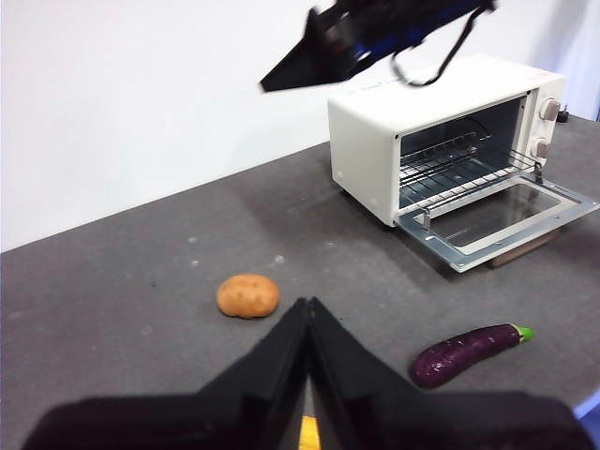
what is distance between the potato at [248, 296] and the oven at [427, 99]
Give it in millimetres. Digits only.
423
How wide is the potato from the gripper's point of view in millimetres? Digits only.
66
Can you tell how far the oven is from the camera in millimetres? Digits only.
694
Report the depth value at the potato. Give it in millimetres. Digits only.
598
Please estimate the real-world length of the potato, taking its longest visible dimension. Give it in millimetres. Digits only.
93
